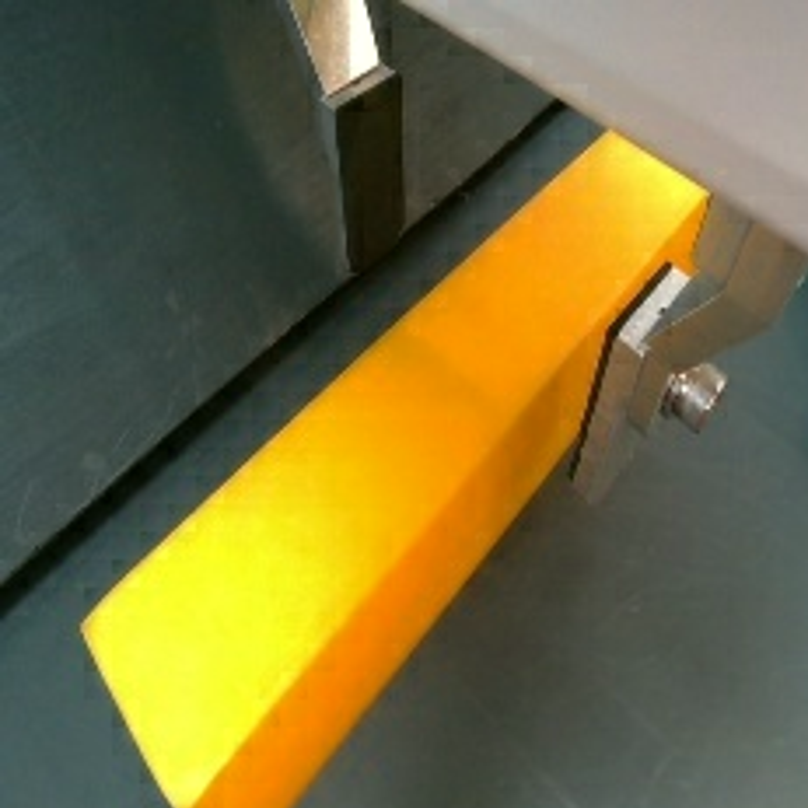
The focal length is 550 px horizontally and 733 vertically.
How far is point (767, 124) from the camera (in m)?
0.06
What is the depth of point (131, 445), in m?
0.15
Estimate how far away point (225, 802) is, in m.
0.10
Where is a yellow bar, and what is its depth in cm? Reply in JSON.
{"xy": [243, 652], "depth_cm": 9.9}
